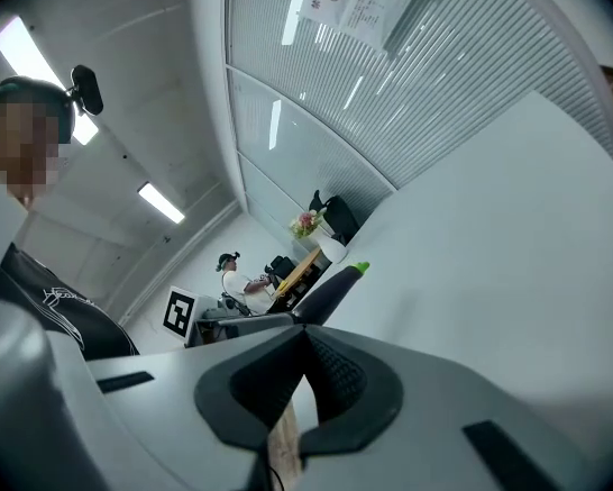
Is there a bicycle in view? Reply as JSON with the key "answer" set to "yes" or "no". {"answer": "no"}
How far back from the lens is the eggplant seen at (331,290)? About 231 mm.
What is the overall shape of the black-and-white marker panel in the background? It is square.
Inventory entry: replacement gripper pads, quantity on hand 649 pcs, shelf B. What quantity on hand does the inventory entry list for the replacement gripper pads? 649 pcs
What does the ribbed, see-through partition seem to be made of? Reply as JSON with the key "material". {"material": "glass"}
